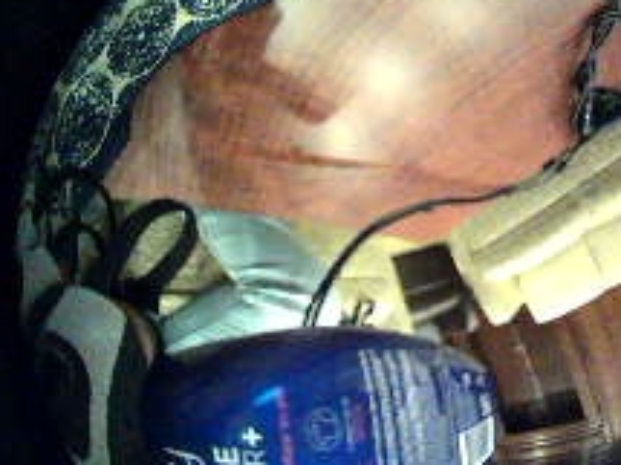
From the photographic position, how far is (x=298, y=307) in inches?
13.29

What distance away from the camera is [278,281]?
34.5 cm

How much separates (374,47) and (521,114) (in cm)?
14.3

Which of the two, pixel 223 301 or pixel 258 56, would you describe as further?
pixel 223 301

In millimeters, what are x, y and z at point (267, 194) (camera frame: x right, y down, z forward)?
(-40, -33, 215)

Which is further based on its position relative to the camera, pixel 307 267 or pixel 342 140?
pixel 307 267

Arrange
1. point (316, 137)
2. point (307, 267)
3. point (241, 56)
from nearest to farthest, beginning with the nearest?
point (241, 56), point (316, 137), point (307, 267)

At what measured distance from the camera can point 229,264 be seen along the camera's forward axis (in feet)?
1.20

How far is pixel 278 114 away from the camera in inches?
5.97

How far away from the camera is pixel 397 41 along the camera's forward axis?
0.348 feet

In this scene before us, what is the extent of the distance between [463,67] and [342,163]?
0.393ft

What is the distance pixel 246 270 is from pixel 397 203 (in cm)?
23.6

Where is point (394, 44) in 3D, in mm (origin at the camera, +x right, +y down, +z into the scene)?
(40, -115, 108)

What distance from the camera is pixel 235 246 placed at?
14.41 inches

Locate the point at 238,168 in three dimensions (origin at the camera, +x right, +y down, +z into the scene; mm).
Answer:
(-61, -50, 188)

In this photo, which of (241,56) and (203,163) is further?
(203,163)

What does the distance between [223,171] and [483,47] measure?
0.21 m

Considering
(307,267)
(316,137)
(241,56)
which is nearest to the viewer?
(241,56)

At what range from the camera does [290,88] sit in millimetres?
137

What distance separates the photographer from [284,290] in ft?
1.12

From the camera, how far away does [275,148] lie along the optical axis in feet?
0.57

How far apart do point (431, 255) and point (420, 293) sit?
24.6cm

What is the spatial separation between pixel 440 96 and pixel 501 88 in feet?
0.17
